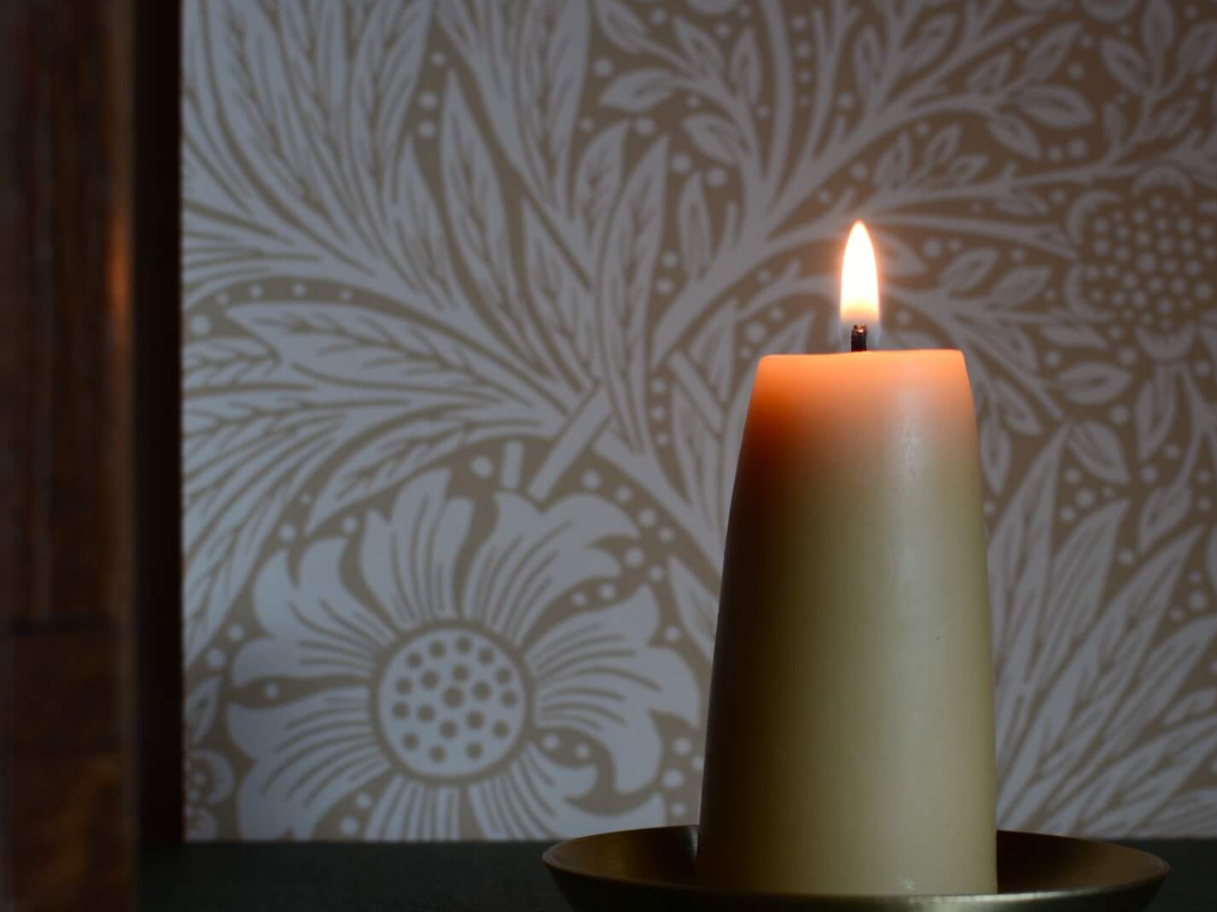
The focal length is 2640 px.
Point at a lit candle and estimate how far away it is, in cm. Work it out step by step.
Position in the image: (853, 628)
Edge pixels: (847, 892), (863, 229)
Size in the image = √((863 − 847)² + (892 − 229)²) = 663 px
Physical size ≈ 15.4 cm
Distance = focal length × physical size ÷ size in the image = 2640 × 15.4 ÷ 663 = 61.3 cm
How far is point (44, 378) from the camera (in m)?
0.488
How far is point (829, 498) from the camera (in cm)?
61.1
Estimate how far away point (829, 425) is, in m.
0.612
